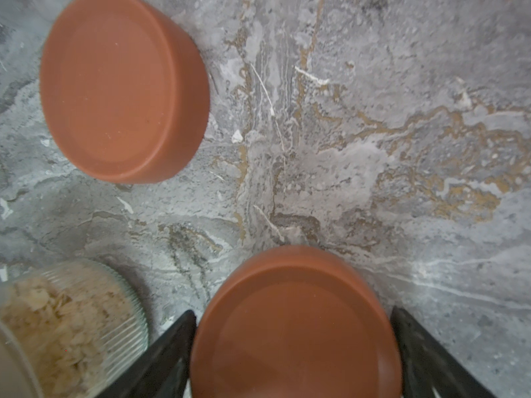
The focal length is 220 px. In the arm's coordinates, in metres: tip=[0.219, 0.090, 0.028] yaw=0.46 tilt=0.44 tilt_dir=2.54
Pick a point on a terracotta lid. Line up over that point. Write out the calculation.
Terracotta lid: pixel (294, 338)
Where the gripper would land: (298, 323)
Gap right in the picture ≈ 0.002 m
Gap up in the picture ≈ 0.004 m
Picture right, in the arm's axes = (cos(yaw), sin(yaw)) = (cos(0.46), sin(0.46)) = (0.896, 0.444)
Picture up, in the arm's axes = (-sin(yaw), cos(yaw)) = (-0.444, 0.896)
Move = gap right · picture right + gap up · picture up = 0.002 · (0.896, 0.444) + 0.004 · (-0.444, 0.896) = (0.000, 0.004) m
New position = tip + move = (0.219, 0.090) + (0.000, 0.004) = (0.219, 0.094) m
Distance to move = √(0.000² + 0.004²) = 0.004 m
Lined up already (within 0.02 m)? 0.004 < 0.02, so yes
